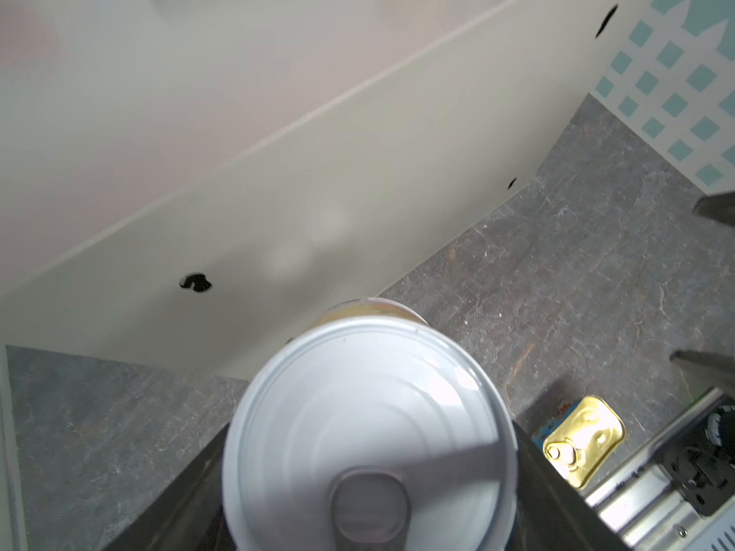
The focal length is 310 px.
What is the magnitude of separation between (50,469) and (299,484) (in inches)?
22.83

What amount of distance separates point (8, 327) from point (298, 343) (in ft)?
0.514

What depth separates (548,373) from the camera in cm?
43.3

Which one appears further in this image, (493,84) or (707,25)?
(707,25)

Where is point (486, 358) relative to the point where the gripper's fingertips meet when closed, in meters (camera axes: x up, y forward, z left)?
(-0.062, 0.348, -0.170)

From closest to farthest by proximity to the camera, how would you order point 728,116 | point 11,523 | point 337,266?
point 337,266
point 11,523
point 728,116

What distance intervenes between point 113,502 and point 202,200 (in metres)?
0.479

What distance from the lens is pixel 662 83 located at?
1.730 feet

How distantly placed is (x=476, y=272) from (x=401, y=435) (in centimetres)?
44.2

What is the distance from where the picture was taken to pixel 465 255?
498 millimetres

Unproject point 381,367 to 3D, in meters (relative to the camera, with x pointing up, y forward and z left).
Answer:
(-0.022, 0.079, -0.004)

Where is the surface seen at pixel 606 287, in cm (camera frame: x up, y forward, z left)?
(-1.7, 46.8, -36.4)

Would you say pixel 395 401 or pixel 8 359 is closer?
pixel 395 401

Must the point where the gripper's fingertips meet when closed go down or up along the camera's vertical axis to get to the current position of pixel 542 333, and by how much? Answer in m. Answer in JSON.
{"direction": "down", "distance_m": 0.030}

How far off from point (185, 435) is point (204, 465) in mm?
448

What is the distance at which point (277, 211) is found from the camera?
18.9cm

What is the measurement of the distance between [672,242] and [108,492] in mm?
890

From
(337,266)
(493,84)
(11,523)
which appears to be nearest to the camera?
(493,84)

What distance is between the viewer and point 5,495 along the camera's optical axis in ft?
1.421

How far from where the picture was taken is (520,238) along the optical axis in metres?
0.501

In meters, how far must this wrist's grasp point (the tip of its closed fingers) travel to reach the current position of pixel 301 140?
0.134

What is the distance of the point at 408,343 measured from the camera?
0.080 m

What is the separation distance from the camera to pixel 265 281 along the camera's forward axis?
24.4cm

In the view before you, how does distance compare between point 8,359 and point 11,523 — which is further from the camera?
point 8,359

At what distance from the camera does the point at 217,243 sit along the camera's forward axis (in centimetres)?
17.8

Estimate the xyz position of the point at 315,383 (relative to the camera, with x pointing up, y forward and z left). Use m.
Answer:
(-0.025, 0.078, 0.013)

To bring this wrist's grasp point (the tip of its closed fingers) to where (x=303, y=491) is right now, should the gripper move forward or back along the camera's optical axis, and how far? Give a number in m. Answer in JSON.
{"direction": "back", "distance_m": 0.018}
